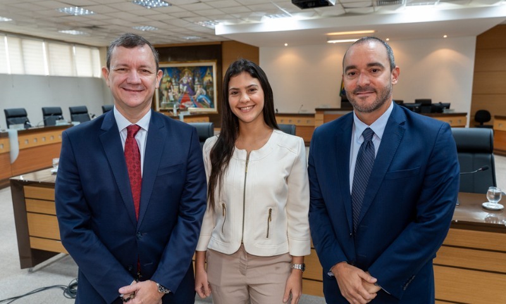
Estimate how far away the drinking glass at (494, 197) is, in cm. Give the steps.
Endpoints: (494, 186), (494, 206)
Physical size ≈ 13.1 cm
Size in the image = 206 − 186 = 20 px
Focal length ≈ 330 px
Distance = focal length × physical size ÷ size in the image = 330 × 13.1 ÷ 20 = 216.2 cm
